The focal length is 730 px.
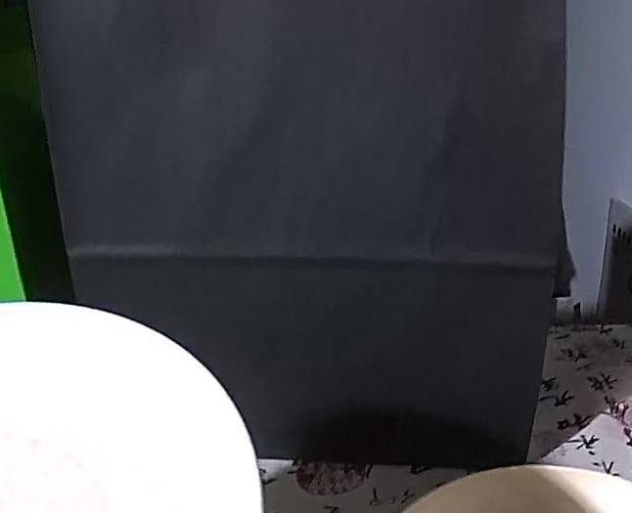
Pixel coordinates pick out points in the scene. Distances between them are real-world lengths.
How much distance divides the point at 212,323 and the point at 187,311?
15 millimetres

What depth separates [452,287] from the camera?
1.204 feet

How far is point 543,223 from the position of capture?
34.9 centimetres

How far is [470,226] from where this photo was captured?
1.165 feet

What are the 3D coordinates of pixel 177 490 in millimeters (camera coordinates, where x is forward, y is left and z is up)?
(177, 35, -59)

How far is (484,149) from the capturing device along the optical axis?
1.118 ft

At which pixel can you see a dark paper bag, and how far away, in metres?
[303,143], 0.353 metres

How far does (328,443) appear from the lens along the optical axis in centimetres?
41.0

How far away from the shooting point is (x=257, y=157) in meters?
0.36

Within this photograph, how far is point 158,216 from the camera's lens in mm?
373

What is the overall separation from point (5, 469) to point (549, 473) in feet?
0.91

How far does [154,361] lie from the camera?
19.9 cm

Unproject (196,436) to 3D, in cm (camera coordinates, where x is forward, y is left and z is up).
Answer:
(18.2, 3.1, -4.6)

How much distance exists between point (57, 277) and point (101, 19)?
6.36 inches

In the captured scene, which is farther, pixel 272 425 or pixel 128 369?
pixel 272 425

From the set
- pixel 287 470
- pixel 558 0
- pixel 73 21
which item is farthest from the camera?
pixel 287 470

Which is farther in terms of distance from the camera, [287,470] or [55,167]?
[287,470]

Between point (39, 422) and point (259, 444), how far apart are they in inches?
8.88
